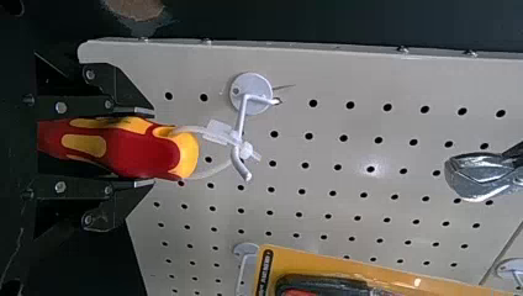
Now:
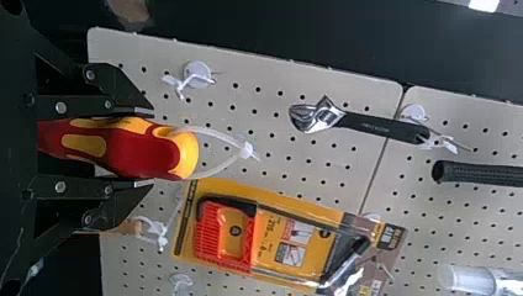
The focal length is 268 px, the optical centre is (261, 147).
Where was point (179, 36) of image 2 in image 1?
[212, 36]
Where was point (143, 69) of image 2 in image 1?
[168, 96]
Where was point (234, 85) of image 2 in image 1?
[312, 103]
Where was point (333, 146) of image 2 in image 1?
hidden
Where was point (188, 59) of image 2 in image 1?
[234, 72]
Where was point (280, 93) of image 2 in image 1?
[387, 107]
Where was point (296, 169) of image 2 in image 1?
[405, 210]
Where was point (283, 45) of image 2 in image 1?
[385, 23]
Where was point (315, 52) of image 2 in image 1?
[442, 28]
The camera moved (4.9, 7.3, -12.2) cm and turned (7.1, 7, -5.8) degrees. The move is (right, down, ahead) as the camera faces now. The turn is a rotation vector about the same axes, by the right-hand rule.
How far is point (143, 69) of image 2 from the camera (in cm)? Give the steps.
Same point in image 1: (168, 96)
Lens distortion: small
With the camera's turn undone = (168, 96) rotated by (-7.1, -7, 5.8) degrees = (136, 117)
Shift in y = 117 - 69 = 48 px
Pixels from centre = 117 - 147 = -30 px
Depth = (focal length · move down - pixels from centre · move ahead) / shift = (268 · 7.3 - (-30) · (-12.2)) / 48 = (1956.4 - 366) / 48 = 1590.4 / 48 = 33.1 cm
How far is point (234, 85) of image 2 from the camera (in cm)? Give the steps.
Same point in image 1: (312, 103)
Lens distortion: small
With the camera's turn undone = (312, 103) rotated by (-7.1, -7, 5.8) degrees = (281, 141)
Shift in y = 141 - 85 = 56 px
Pixels from centre = 141 - 147 = -6 px
Depth = (focal length · move down - pixels from centre · move ahead) / shift = (268 · 7.3 - (-6) · (-12.2)) / 56 = (1956.4 - 73.2) / 56 = 1883.2 / 56 = 33.6 cm
